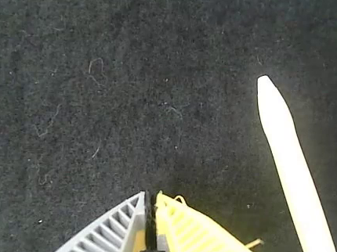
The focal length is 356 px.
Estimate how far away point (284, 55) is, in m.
0.18
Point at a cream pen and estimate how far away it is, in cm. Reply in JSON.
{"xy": [298, 194], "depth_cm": 15.2}
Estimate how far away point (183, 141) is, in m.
0.17
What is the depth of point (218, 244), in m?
0.10
